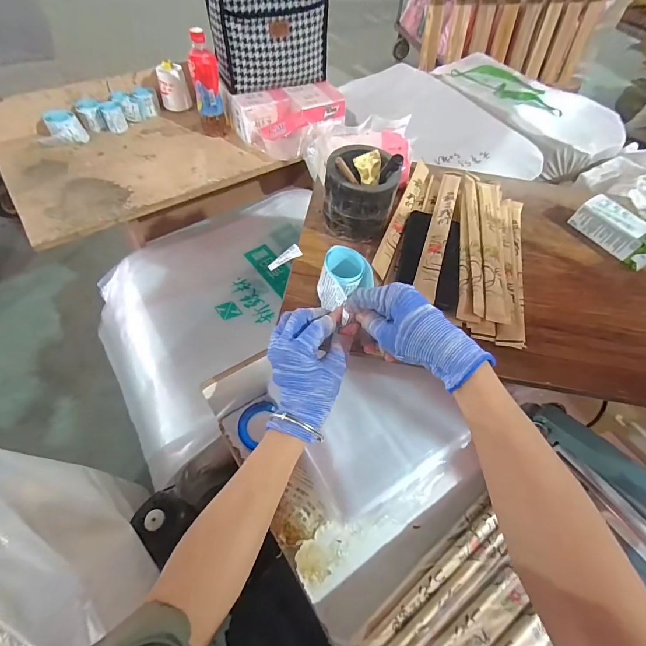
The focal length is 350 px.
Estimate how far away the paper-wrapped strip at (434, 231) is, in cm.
49.9
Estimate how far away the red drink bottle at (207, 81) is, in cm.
84.4
